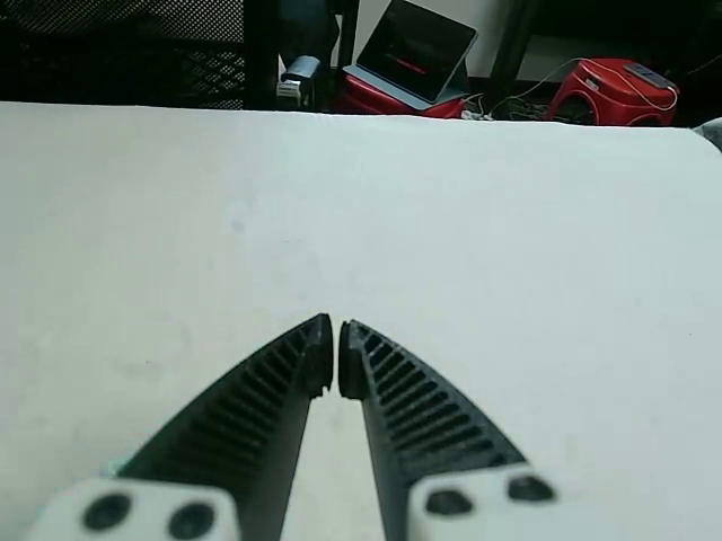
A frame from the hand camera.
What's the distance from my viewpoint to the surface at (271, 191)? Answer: 37.3 cm
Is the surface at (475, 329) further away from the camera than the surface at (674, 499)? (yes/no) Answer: Yes
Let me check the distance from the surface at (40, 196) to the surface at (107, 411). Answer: 17.7 cm
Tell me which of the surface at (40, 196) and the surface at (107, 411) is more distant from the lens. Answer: The surface at (40, 196)
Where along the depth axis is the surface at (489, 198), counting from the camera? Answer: 41.0 cm
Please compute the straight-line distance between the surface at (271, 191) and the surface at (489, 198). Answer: 17.2 cm
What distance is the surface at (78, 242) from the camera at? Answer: 30.5 cm
